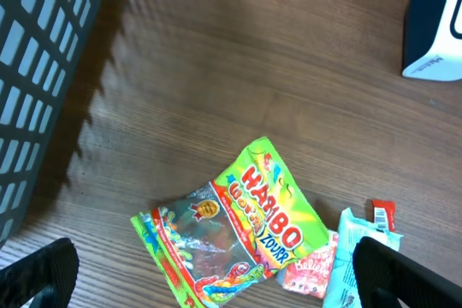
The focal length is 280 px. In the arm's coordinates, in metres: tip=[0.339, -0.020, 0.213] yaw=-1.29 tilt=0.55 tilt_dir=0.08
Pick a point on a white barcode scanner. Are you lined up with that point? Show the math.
White barcode scanner: pixel (447, 24)
Spot straight below the gripper: (192, 200)
Gap right in the picture ≈ 0.271 m
Gap up in the picture ≈ 0.194 m
Picture right, in the arm's axes = (cos(yaw), sin(yaw)) = (cos(-1.29), sin(-1.29)) = (0.277, -0.961)
Picture up, in the arm's axes = (-sin(yaw), cos(yaw)) = (0.961, 0.277)
Move = gap right · picture right + gap up · picture up = 0.271 · (0.277, -0.961) + 0.194 · (0.961, 0.277) = (0.262, -0.207) m
Target = tip + move = (0.339, -0.020) + (0.262, -0.207) = (0.601, -0.227) m
Length of the move = √(0.262² + (-0.207)²) = 0.334 m
Lined up (within 0.02 m)? 0.334 ≥ 0.02, so no
